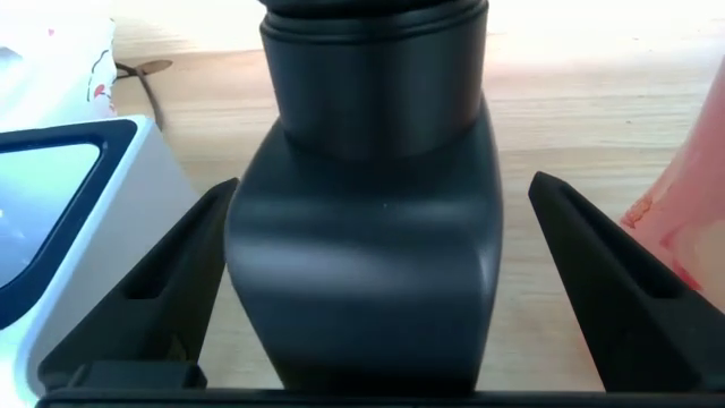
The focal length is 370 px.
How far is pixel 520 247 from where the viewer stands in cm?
17.6

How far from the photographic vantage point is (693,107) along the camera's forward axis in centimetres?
24.5

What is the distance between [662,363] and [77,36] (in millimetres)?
315

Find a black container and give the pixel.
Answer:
[363,296]

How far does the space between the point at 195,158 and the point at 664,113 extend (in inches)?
12.80

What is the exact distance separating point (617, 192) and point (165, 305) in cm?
21.3

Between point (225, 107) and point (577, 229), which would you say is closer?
point (577, 229)

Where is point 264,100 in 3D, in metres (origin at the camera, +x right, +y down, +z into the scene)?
(-0.086, -0.092, 0.331)

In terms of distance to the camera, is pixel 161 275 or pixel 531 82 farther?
pixel 531 82

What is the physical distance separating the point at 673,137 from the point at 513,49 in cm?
16.4

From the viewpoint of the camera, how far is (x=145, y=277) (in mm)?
80

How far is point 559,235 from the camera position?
0.107m

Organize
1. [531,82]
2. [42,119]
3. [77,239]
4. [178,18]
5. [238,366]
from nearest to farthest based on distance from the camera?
[77,239] < [238,366] < [42,119] < [531,82] < [178,18]

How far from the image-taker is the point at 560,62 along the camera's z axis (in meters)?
0.310

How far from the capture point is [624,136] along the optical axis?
0.751 ft

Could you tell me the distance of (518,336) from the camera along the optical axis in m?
0.144

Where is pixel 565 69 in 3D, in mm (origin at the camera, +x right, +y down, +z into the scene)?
(168, -109, 301)

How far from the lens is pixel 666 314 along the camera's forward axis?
0.071m
